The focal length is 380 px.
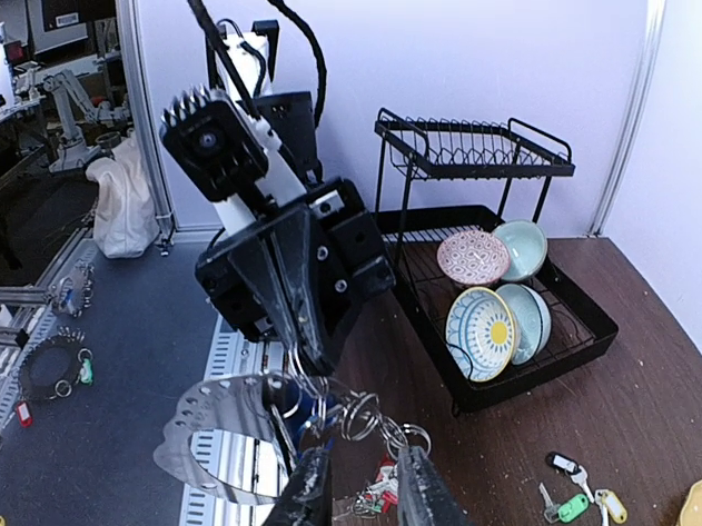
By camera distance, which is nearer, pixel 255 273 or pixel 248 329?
pixel 255 273

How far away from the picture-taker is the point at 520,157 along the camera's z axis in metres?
0.65

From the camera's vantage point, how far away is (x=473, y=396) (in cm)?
39.4

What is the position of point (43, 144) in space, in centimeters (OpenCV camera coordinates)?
(-324.5, -124.4, 294.1)

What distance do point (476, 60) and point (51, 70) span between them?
5496 millimetres

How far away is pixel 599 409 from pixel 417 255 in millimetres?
418

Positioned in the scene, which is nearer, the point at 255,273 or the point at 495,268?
the point at 255,273

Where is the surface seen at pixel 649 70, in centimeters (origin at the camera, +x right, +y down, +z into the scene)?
(63.8, -41.3, 56.0)

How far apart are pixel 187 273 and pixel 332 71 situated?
439 mm

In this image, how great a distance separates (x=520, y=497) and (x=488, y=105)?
0.64 meters

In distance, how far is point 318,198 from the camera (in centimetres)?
20.3

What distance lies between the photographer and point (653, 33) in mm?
513

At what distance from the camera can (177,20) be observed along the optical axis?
1.665 ft

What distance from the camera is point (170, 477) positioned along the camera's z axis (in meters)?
0.36

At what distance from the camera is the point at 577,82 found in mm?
610

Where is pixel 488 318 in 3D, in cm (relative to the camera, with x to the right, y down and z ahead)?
(19.0, 7.7, 49.4)

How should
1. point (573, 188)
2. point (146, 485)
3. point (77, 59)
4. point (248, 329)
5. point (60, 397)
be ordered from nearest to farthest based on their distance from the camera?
point (248, 329) → point (146, 485) → point (60, 397) → point (573, 188) → point (77, 59)

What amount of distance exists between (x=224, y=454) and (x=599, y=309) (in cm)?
56.4

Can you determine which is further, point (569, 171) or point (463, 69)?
point (463, 69)

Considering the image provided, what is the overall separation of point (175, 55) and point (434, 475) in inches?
27.84

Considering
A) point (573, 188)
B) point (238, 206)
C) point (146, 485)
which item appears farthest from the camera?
point (573, 188)

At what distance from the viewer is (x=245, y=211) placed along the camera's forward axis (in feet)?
0.65

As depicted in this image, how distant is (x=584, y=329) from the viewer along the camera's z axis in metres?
0.53
